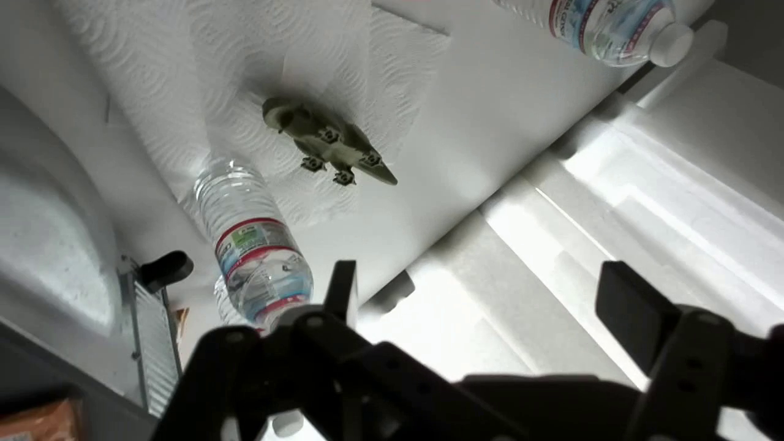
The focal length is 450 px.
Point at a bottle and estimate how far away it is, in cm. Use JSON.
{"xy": [262, 264], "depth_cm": 34.1}
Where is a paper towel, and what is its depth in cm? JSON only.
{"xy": [194, 57], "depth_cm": 33.8}
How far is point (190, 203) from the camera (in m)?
0.430
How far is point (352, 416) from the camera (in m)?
0.097
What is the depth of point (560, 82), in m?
0.567
